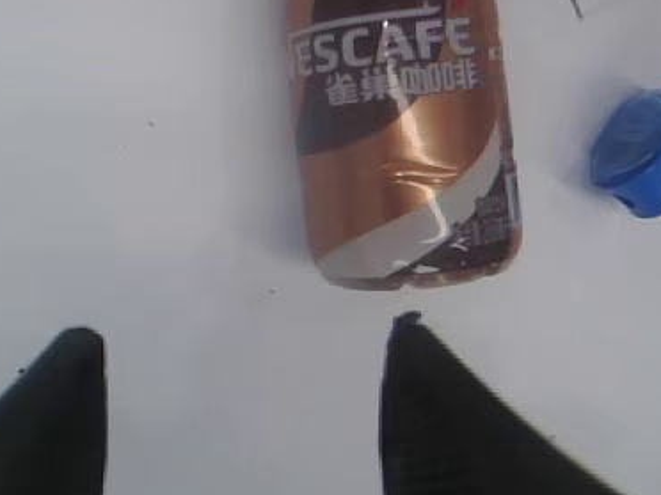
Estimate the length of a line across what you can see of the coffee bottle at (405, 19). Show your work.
True size: about 5.4 cm
Edge pixels: (287, 34), (497, 9)
Size in pixels = sqrt((497 - 287)^2 + (34 - 9)^2) = 211 px
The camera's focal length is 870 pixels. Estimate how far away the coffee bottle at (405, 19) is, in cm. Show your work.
Depth = focal length * true size / size in pixels = 870 * 5.4 / 211 = 22.3 cm
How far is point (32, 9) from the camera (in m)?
0.25
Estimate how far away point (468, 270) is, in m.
0.22
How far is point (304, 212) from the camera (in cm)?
24.2
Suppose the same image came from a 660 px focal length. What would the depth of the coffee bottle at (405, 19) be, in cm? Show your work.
Depth = focal length * true size / size in pixels = 660 * 5.4 / 211 = 16.9 cm
